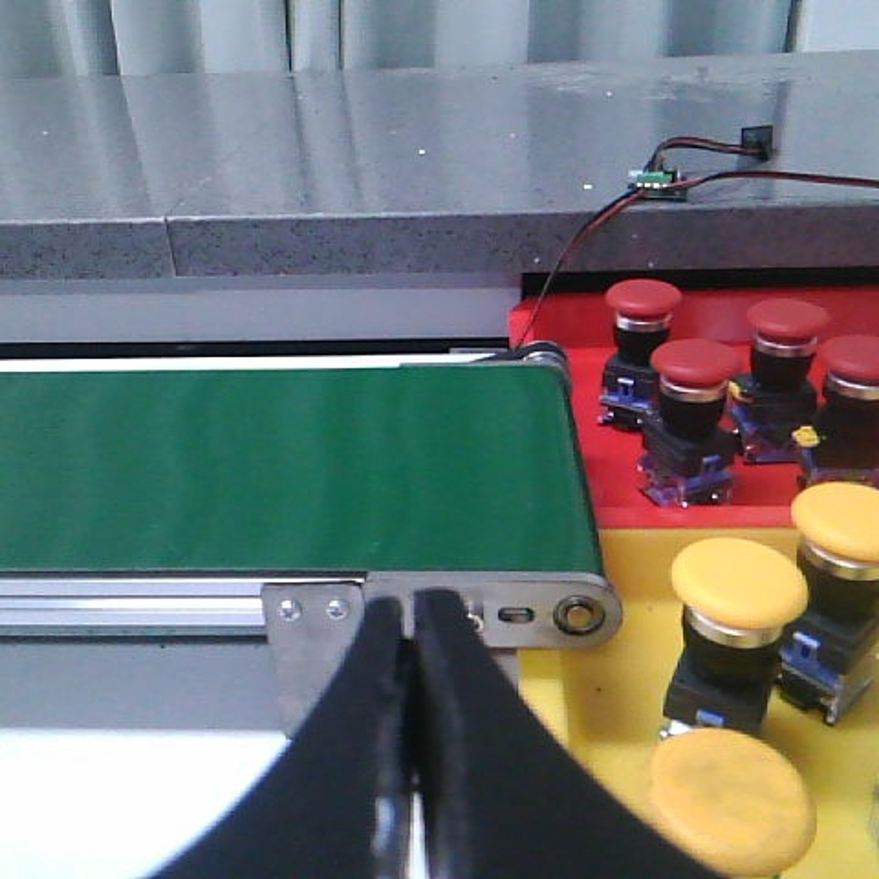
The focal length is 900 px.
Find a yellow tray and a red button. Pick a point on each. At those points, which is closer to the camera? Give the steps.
Yellow tray: at (599, 696), depth ≈ 33.0 cm
Red button: at (640, 297), depth ≈ 45.7 cm
Comparison: 33.0 < 45.7
Closer: yellow tray
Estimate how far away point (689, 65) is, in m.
0.99
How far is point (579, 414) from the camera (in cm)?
50.9
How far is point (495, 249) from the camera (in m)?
0.55
